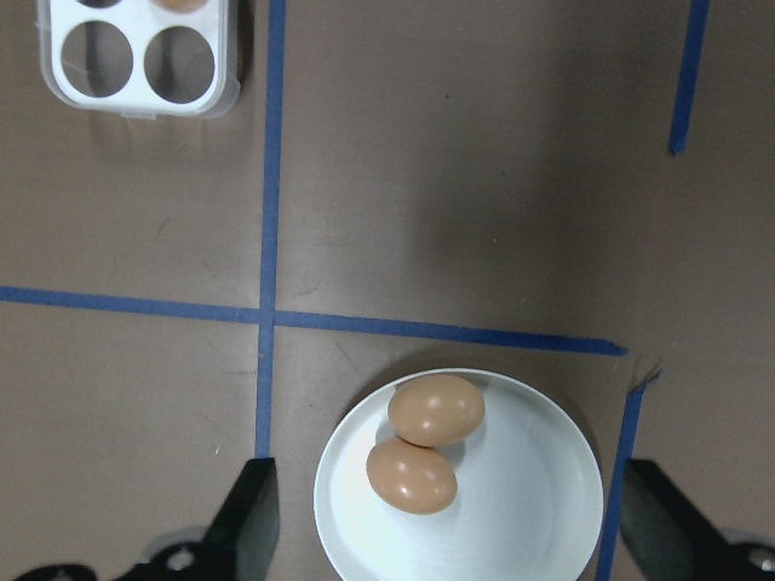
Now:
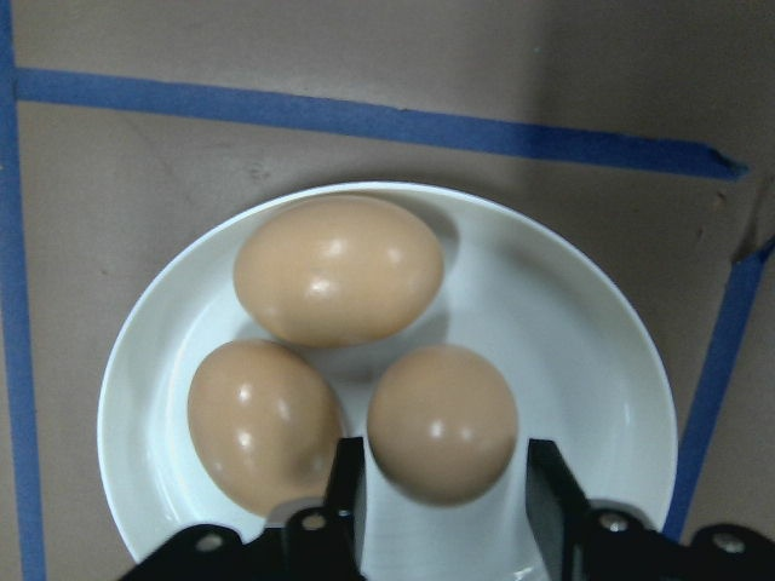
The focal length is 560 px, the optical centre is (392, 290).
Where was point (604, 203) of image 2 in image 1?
[561, 368]
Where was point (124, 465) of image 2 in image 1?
[322, 505]
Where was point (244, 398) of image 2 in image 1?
[394, 470]
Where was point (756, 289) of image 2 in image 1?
[640, 407]
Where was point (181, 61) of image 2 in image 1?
[355, 307]
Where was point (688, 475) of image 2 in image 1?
[616, 504]
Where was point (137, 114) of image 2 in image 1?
[333, 331]
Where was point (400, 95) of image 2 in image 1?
[459, 321]
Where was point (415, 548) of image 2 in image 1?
[473, 548]
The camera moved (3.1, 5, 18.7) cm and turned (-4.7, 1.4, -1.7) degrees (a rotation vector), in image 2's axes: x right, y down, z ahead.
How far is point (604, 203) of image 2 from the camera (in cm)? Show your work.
Same point in image 1: (561, 368)
Lens distortion: small
With the camera's turn undone = (561, 368) rotated by (4.7, -1.4, 1.7) degrees = (543, 326)
Parallax in y = 326 - 203 = 123 px
Pixels from centre = 326 - 290 = 36 px
Depth = (focal length * move down - pixels from centre * move ahead) / parallax = (560 * 5 - 36 * 18.7) / 123 = (2800 - 673.2) / 123 = 2126.8 / 123 = 17.3 cm
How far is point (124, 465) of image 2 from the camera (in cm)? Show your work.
Same point in image 1: (322, 505)
Lens distortion: small
With the camera's turn undone = (322, 505) rotated by (4.7, -1.4, 1.7) degrees = (305, 452)
Parallax in x = 305 - 124 = 181 px
Pixels from centre = 305 - 392 = -87 px
Depth = (focal length * move right - pixels from centre * move ahead) / parallax = (560 * 3.1 - (-87) * 18.7) / 181 = (1736 - (-1626.9)) / 181 = 3362.9 / 181 = 18.6 cm
